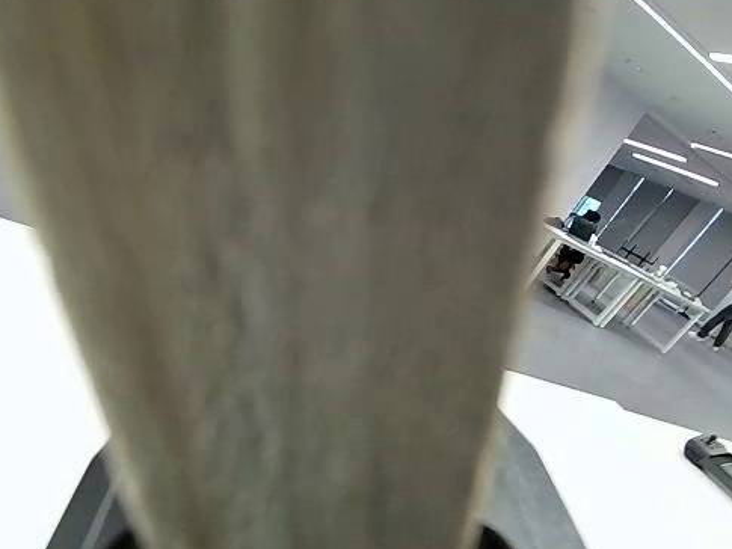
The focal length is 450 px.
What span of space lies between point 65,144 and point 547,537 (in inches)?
2.72

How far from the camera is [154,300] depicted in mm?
46

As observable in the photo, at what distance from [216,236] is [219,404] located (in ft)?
0.06

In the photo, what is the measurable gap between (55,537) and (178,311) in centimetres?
3.5

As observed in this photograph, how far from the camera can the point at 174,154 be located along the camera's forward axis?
0.04 metres

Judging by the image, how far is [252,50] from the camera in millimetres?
42

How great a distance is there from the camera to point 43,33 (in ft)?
0.13

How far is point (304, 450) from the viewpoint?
5.0cm

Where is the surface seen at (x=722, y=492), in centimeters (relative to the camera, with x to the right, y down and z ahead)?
(52.0, 32.0, 67.6)

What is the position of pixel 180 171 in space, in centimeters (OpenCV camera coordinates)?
(-1.8, -1.0, 4.3)

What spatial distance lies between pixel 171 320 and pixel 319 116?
0.083 feet

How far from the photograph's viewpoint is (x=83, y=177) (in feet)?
0.14

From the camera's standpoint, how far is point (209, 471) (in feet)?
0.17

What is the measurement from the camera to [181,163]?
4.3 cm

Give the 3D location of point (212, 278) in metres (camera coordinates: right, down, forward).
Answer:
(-0.016, 0.000, 0.046)

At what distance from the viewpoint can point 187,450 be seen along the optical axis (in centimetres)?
5.0

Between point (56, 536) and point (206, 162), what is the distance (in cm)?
5.0
